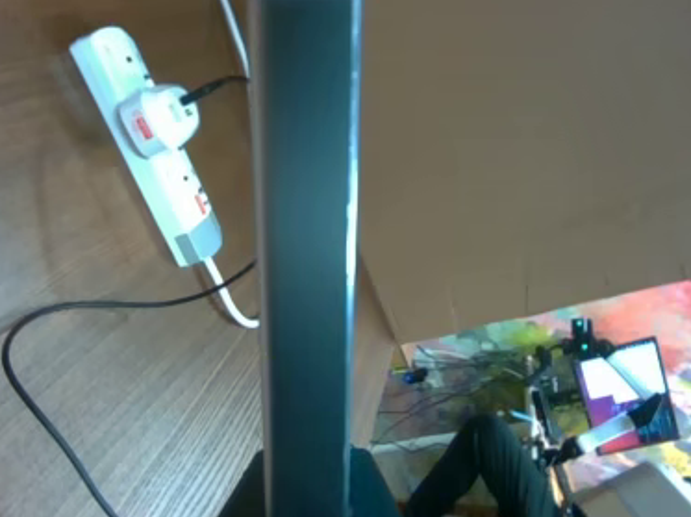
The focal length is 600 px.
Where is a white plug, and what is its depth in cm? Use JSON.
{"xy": [162, 123], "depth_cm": 46.6}
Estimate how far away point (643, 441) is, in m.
2.42
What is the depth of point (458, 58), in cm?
78.5
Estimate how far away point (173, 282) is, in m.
0.51
